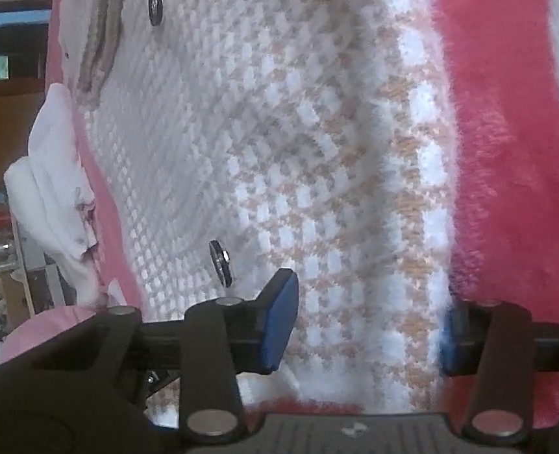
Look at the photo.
Distance of the small white cloth located at (54, 182) from the lens? I need it in inches. ~29.2 inches.
Distance of the surface at (554, 250) from the lens? I need it in inches. ~4.5 inches.
Distance of the surface at (323, 215) from the lens? I need it in inches. ~7.0 inches.
Distance of the surface at (326, 257) from the lens? I need it in inches. ~7.0 inches.
Distance of the surface at (32, 167) from the lens? I need it in inches. ~30.4 inches.
Distance of the surface at (497, 148) from the lens? I need it in inches. ~4.8 inches.
From the camera's viewpoint, is the surface at (384, 438) closer in than the surface at (311, 268)? Return a boolean. True
What is the distance between the surface at (384, 438) and the small white cloth located at (54, 182), measured point to point? I need it in inches. ~31.0 inches.
